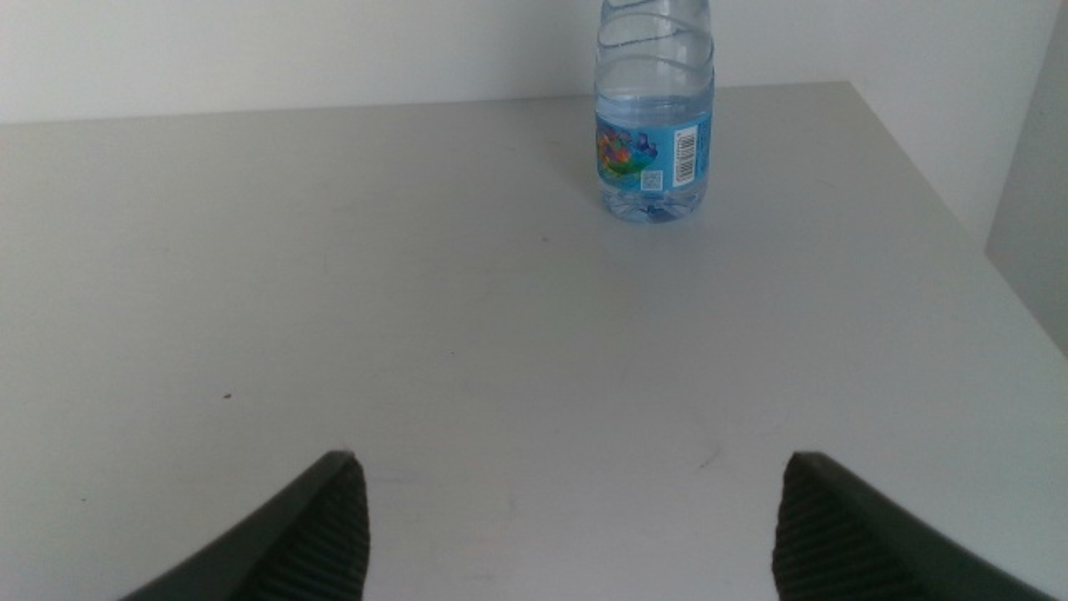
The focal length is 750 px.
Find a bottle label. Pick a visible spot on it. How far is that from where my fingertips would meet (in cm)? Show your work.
Where the fingertips would meet: pixel (575, 500), depth ≈ 11.9 cm
Bottle label: pixel (651, 157), depth ≈ 42.8 cm
Forward = object depth - fingertip depth = 42.8 - 11.9 = 30.9 cm
Right of the fingertips ≈ 6.0 cm
Down from the fingertips ≈ -11.2 cm
Total distance = √(forward² + right² + down²) = √(30.9² + 6.0² + (-11.2)²) = 33.4 cm
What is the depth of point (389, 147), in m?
0.559
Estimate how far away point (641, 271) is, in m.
0.418
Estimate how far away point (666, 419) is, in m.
0.329
